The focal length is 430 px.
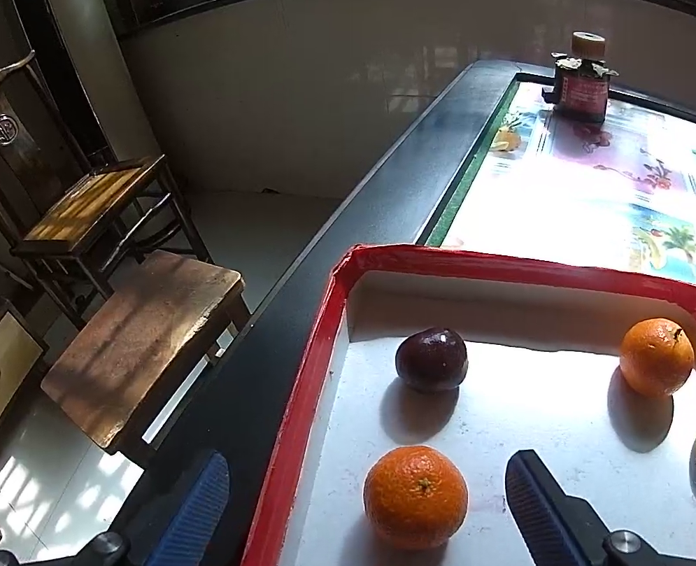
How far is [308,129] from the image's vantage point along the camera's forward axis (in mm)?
1437

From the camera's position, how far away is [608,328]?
0.617 ft

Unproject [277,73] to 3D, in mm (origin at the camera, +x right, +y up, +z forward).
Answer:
(-239, 707, 1317)

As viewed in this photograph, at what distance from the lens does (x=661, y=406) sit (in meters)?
0.156

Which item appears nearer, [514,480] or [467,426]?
[514,480]

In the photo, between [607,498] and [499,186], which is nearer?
[607,498]

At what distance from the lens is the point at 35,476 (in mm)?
981

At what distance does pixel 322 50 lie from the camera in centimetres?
120.3

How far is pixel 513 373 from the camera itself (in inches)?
7.13

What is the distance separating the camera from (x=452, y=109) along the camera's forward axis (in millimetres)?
398

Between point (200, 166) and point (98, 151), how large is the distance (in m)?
0.495

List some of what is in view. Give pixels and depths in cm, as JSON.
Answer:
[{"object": "dark plum", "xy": [431, 359], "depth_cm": 16.9}, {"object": "red-rimmed white tray", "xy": [301, 418], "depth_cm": 15.9}, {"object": "wooden chair", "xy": [77, 194], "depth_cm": 116.0}]

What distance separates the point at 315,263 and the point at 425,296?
0.264 ft

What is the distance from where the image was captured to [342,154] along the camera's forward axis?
4.831ft

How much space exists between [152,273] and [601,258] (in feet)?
2.467

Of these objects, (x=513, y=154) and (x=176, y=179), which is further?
(x=176, y=179)

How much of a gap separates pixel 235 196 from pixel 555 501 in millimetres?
1887

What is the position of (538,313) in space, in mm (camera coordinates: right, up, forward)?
(94, -13, 198)
